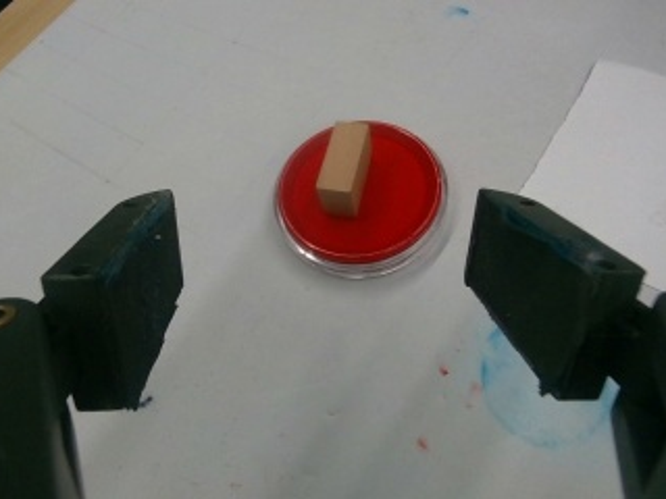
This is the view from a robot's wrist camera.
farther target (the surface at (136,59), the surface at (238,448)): The surface at (136,59).
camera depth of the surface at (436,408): 7.0in.
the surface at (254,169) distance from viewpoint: 9.4in.
